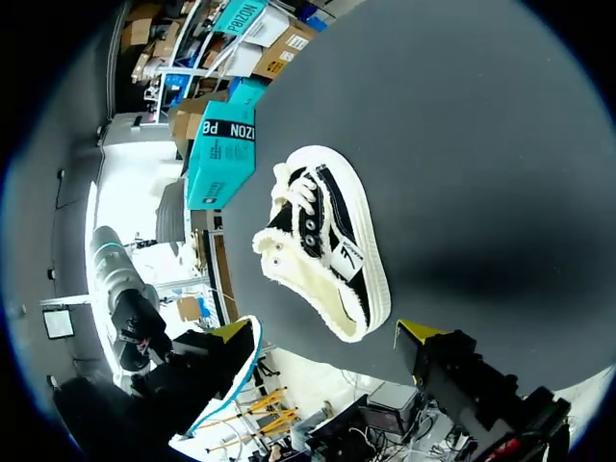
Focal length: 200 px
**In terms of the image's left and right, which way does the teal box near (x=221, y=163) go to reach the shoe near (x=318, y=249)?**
right

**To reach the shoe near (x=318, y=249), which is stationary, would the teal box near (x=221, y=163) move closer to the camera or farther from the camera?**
closer

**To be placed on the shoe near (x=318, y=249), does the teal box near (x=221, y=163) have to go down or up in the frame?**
down

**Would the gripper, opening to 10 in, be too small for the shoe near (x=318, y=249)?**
no

